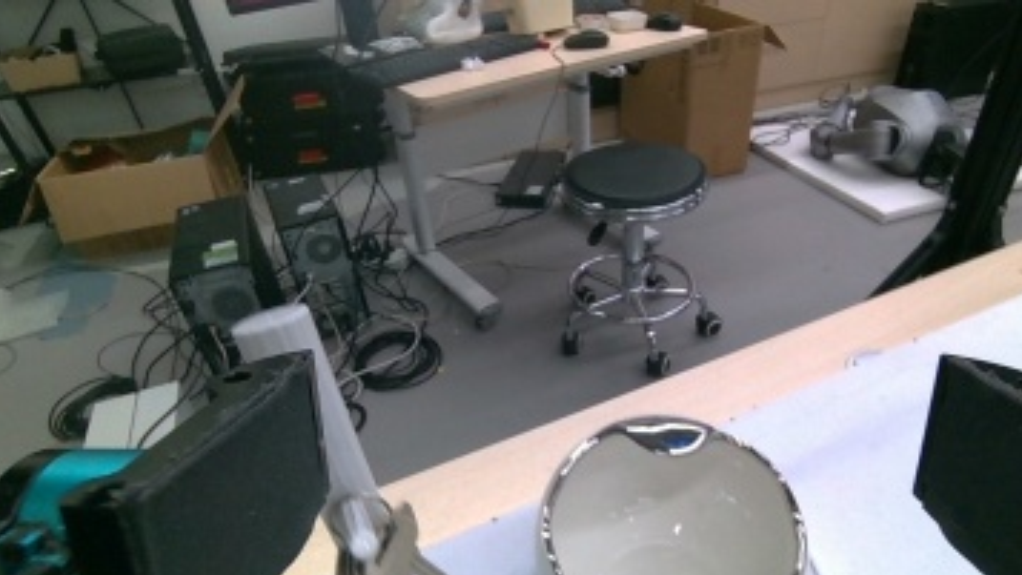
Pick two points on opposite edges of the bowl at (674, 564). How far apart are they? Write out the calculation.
Actual size: about 12.5 cm
Opposite edges: (539, 552), (805, 552)
Size in the image = 805 - 539 = 266 px
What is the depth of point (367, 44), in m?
1.52
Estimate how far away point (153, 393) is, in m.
1.29
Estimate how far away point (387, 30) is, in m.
1.63
